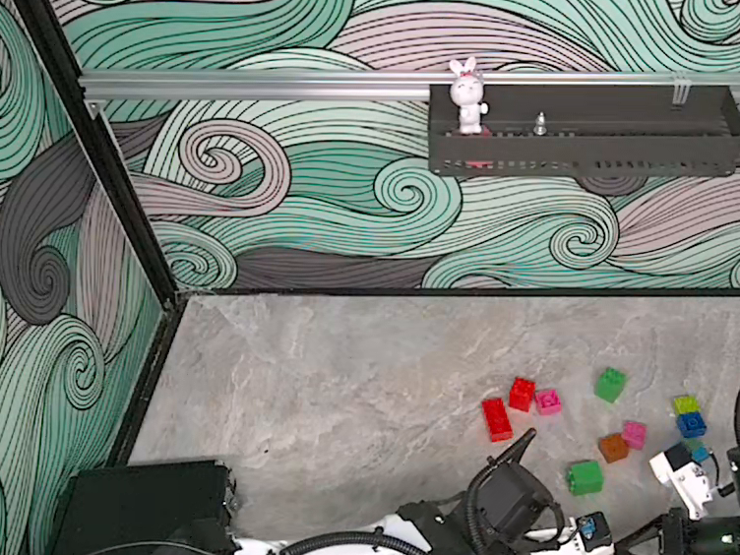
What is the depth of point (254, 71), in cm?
97.0
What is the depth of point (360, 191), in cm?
112.6
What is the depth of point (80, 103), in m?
0.973
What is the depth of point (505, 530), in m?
0.685
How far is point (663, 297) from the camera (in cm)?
125.6
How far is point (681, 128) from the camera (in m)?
0.970
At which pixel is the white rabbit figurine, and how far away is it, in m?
(466, 86), 0.906 m
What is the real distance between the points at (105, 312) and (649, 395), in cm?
84.0
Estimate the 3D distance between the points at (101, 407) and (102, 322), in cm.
12.9
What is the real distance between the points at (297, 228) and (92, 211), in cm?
30.0
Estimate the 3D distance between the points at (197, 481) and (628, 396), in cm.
63.1
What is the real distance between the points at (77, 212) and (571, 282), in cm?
77.7
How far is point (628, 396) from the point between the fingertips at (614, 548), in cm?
33.0
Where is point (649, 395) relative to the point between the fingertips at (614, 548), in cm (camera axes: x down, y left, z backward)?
-16.0, -10.8, -27.7
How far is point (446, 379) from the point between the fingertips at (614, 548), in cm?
40.5
